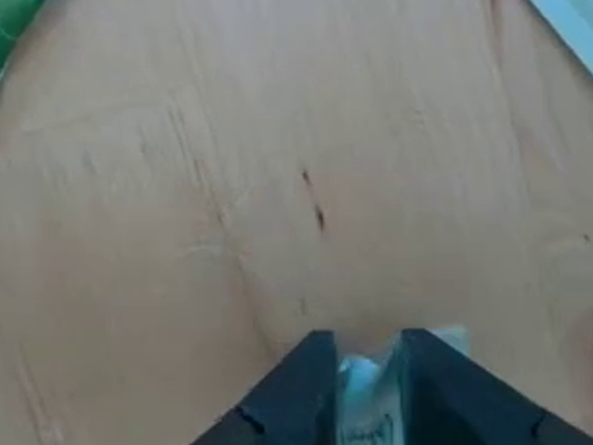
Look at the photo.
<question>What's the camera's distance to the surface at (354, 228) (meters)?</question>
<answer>0.099</answer>
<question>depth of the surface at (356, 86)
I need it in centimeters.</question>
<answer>9.6</answer>
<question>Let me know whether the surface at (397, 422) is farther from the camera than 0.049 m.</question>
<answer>Yes</answer>
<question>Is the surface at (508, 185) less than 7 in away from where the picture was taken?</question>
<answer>Yes</answer>
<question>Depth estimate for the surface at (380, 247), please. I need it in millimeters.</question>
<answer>99</answer>
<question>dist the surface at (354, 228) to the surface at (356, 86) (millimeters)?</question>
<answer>22</answer>
